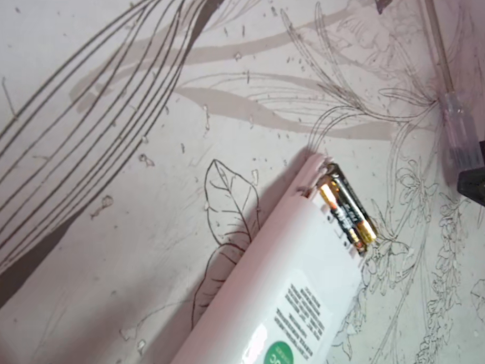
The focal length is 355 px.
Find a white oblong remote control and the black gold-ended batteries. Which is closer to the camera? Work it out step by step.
White oblong remote control: at (259, 321), depth ~ 13.2 cm
Black gold-ended batteries: at (348, 210), depth ~ 17.0 cm
Compare the depths: 13.2 < 17.0
Answer: white oblong remote control
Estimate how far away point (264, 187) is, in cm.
16.3
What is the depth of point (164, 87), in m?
0.139
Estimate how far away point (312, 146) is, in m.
0.183
